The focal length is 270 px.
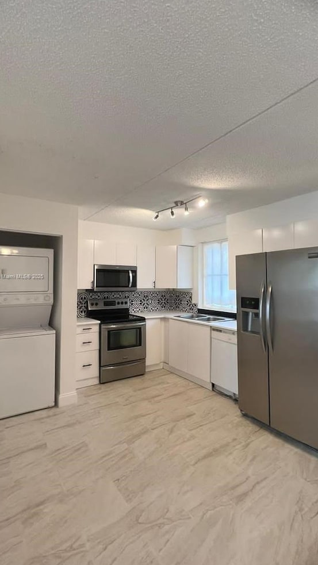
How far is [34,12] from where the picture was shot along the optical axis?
844 millimetres

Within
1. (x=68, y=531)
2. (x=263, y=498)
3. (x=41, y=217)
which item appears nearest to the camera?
(x=68, y=531)

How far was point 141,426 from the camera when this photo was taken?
259 cm

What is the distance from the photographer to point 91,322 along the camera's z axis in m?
3.58

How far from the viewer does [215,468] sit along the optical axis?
6.76 ft

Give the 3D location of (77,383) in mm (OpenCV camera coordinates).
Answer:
(-1077, 1319, 3486)

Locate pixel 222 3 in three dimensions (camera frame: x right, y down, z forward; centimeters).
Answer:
(20, -88, 83)

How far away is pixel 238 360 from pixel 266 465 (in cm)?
97

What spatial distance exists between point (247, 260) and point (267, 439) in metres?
1.66

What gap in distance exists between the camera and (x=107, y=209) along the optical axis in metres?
3.28

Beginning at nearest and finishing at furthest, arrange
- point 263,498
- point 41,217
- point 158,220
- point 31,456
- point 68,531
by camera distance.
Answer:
point 68,531 < point 263,498 < point 31,456 < point 41,217 < point 158,220

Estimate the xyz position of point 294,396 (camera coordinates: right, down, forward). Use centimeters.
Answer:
(117, 98, 235)

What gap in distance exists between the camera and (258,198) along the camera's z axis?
2.87m

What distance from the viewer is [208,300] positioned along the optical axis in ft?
14.7

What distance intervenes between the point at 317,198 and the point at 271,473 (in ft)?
8.09

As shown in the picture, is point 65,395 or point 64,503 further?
point 65,395

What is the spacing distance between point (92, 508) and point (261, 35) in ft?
8.33

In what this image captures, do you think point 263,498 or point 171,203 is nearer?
point 263,498

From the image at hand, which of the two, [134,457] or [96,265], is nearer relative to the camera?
[134,457]

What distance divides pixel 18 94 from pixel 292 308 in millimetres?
2443

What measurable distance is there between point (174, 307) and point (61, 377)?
8.27 ft

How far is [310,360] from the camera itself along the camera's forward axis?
7.39 ft

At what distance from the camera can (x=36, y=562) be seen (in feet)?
4.43
